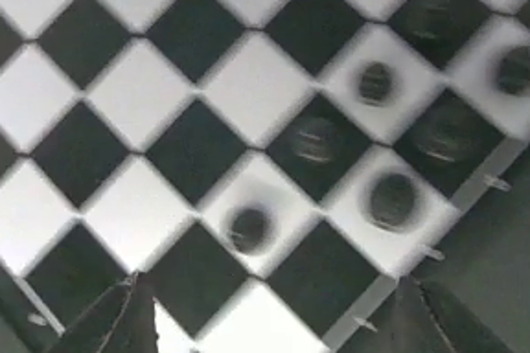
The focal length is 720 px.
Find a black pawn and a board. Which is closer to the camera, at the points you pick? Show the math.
Black pawn: pixel (392, 195), depth ≈ 24.3 cm
Board: pixel (113, 94), depth ≈ 27.2 cm
Compare the depths: 24.3 < 27.2
Closer to the camera: black pawn
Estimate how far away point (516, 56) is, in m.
0.244
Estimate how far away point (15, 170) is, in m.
0.273
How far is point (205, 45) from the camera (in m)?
0.270
